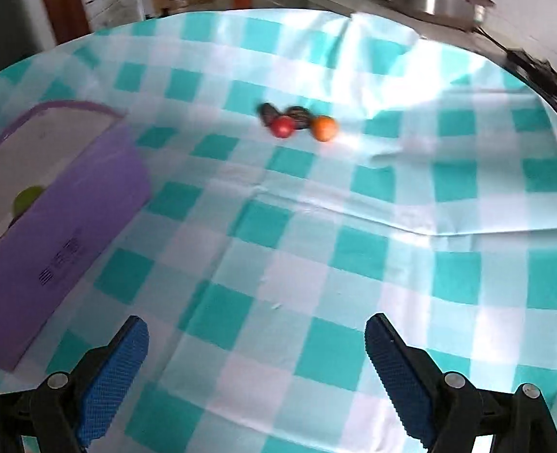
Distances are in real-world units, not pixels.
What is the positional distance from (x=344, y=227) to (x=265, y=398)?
0.194m

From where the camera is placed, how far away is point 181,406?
0.205 m

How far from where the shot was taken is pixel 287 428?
7.77 inches

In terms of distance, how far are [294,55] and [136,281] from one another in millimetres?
392

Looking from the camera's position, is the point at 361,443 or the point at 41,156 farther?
the point at 41,156

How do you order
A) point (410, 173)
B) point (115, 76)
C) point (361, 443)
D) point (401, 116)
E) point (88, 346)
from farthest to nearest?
point (115, 76) > point (401, 116) > point (410, 173) > point (88, 346) > point (361, 443)

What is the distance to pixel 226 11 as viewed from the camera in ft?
1.287

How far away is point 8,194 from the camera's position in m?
0.331

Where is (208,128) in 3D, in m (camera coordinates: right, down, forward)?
(-0.109, -0.155, 0.442)

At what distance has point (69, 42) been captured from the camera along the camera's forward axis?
1.248 feet

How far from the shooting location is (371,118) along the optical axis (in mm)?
419

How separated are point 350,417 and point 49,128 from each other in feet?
1.835

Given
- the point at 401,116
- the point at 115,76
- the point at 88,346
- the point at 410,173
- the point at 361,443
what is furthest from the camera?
the point at 115,76

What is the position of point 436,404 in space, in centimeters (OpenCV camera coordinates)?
(4.3, 4.7, 6.1)

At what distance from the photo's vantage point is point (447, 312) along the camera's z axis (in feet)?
0.835

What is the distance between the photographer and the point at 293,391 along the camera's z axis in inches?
8.54

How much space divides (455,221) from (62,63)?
637mm

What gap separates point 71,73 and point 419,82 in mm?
573

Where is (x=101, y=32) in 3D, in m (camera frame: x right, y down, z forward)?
(-0.344, -0.397, 0.426)

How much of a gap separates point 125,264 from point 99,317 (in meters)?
0.065

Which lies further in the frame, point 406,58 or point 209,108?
point 209,108

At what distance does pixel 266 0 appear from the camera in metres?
1.113

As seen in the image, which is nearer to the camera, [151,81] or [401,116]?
[401,116]
